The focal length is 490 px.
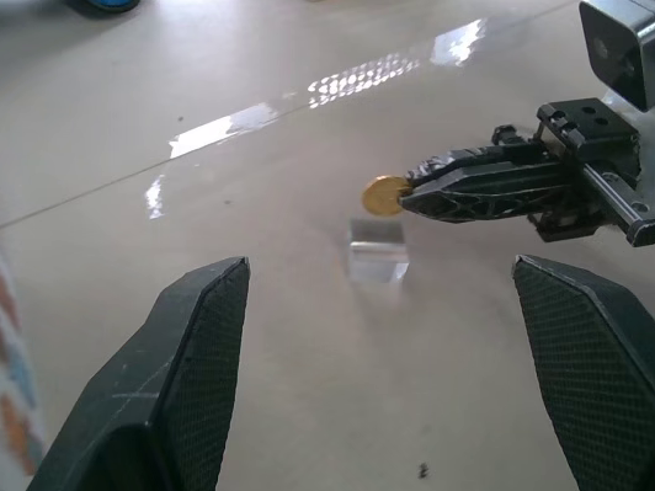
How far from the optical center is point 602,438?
7.0 centimetres

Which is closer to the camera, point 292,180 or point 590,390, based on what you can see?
point 590,390

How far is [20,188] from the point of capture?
10.29 inches

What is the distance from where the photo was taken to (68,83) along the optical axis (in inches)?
12.90

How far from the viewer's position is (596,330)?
0.236ft

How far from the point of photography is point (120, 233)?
0.819 ft

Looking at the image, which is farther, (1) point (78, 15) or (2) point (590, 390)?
(1) point (78, 15)

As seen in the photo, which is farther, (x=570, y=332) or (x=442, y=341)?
(x=442, y=341)

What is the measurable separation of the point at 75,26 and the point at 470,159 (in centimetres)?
32.6

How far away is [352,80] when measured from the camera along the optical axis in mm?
366

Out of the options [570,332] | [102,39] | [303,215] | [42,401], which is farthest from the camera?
[102,39]

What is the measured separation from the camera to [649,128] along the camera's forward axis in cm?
21.1

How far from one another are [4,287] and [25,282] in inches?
0.52

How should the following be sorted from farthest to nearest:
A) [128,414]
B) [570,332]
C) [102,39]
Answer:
1. [102,39]
2. [570,332]
3. [128,414]

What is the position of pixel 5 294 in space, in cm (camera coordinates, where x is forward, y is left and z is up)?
(20.6, 13.5, -2.1)

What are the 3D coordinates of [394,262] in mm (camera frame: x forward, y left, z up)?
(249, -34, -9)

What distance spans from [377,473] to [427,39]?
0.365 m

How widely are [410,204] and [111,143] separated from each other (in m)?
0.184

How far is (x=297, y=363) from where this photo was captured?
211 mm

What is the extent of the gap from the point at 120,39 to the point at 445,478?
0.367 m

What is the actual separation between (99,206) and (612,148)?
24.9 cm

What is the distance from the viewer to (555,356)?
85 millimetres

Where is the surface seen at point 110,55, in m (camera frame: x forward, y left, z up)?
(0.354, 0.157, 0.138)
